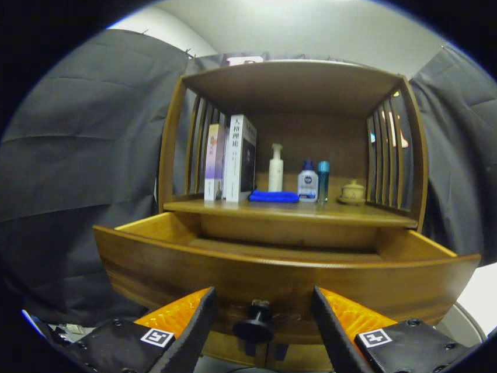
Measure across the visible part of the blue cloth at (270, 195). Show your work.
True size ≈ 13.0 cm
Endpoints: (250, 195), (298, 197)
Size in pixels = √((298 - 250)² + (197 - 195)²) = 48 px
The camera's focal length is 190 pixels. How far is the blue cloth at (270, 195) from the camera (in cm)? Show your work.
Distance from the camera = focal length × true size / size in pixels = 190 × 13.0 / 48 = 51.5 cm
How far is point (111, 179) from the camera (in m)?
0.66
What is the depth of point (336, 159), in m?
0.62
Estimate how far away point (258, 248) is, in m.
0.45
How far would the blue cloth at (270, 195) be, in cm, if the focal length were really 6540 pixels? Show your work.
Distance from the camera = focal length × true size / size in pixels = 6540 × 13.0 / 48 = 1771.2 cm
